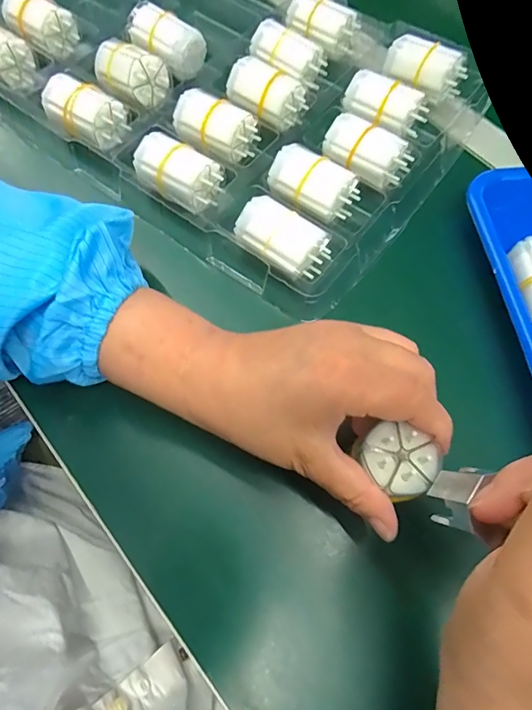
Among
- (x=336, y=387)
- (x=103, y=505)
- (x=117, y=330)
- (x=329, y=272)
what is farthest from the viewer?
(x=103, y=505)

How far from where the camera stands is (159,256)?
0.334 m

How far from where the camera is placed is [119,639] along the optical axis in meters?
0.308

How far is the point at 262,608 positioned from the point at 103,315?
1.071ft

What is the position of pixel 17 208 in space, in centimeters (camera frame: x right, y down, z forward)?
(-13.8, -8.1, 24.3)

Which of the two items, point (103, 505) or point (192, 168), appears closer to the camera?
point (192, 168)

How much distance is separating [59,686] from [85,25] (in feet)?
1.651

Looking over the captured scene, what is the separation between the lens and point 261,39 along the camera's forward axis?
37.5 cm

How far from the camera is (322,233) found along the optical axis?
29.5 centimetres

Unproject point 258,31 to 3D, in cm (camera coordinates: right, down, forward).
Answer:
(-0.7, -27.6, 37.3)

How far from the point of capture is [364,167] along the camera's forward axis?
0.330 m

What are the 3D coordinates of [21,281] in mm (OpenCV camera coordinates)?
(-123, -37, 219)

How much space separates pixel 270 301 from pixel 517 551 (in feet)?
0.717

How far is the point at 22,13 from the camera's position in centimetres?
37.0

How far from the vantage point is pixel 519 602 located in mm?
128

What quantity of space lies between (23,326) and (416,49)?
1.242 ft

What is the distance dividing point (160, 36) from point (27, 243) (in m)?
0.256

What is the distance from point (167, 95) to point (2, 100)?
134mm

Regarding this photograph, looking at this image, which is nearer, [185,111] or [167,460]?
[185,111]

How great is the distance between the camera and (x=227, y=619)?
409 mm

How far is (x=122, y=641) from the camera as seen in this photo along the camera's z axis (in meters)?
0.309

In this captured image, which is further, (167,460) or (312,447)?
(167,460)

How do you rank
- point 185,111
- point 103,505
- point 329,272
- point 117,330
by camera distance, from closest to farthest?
point 117,330 < point 329,272 < point 185,111 < point 103,505
